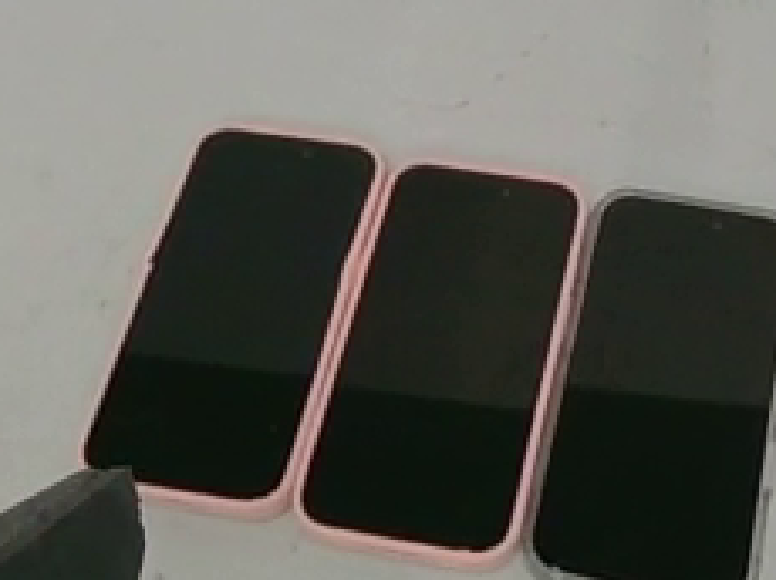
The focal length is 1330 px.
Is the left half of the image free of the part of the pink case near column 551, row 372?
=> Yes.
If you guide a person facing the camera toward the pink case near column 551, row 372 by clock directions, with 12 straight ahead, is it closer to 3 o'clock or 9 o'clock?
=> 9 o'clock.
